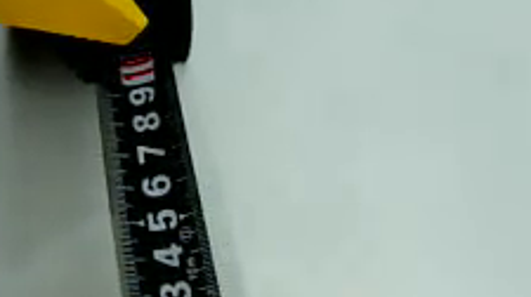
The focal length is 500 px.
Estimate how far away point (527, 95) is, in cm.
15.0
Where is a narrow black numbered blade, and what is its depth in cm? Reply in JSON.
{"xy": [173, 295], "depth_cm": 11.4}
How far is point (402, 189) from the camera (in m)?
0.143
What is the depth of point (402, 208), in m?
0.140
